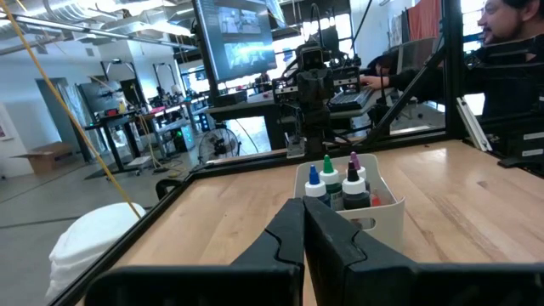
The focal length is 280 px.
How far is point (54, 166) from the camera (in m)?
5.110
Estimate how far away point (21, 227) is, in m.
3.031
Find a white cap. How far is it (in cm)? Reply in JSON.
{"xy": [352, 187], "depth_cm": 37.1}
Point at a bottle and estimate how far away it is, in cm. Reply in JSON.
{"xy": [329, 177], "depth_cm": 37.7}
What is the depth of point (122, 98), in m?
4.201
